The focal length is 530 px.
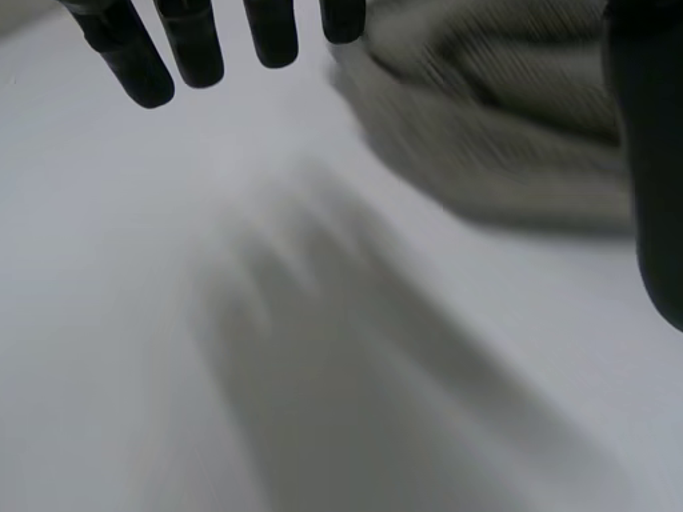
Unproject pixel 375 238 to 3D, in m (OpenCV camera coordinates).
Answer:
(0.017, -0.009, 0.261)

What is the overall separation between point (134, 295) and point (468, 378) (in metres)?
0.189

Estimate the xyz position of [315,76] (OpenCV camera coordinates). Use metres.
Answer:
(-0.018, -0.126, 0.364)

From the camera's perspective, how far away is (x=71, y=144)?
41.6cm

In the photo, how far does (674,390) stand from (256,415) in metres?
0.161

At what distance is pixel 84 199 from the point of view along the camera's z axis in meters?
0.364

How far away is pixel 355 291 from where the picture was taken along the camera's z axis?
0.246 metres

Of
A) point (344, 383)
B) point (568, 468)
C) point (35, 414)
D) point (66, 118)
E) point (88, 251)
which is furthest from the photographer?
point (66, 118)

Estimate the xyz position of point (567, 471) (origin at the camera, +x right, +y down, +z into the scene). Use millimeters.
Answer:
(77, 73, 177)

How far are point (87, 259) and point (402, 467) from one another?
23.3 cm

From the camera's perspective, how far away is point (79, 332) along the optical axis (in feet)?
0.953

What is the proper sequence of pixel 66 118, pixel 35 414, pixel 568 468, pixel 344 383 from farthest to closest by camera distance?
pixel 66 118, pixel 35 414, pixel 344 383, pixel 568 468

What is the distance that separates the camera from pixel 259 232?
29.0 centimetres

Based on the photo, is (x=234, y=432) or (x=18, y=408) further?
(x=18, y=408)

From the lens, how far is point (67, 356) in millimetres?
284

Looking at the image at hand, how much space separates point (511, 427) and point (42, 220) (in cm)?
33.2

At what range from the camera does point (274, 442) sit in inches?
8.57

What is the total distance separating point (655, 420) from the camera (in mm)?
177

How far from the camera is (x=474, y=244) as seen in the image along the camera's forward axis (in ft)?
0.783

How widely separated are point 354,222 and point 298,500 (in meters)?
0.133

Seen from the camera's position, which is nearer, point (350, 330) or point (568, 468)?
point (568, 468)

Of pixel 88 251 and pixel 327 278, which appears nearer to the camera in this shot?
pixel 327 278

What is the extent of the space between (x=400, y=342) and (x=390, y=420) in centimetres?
3.3
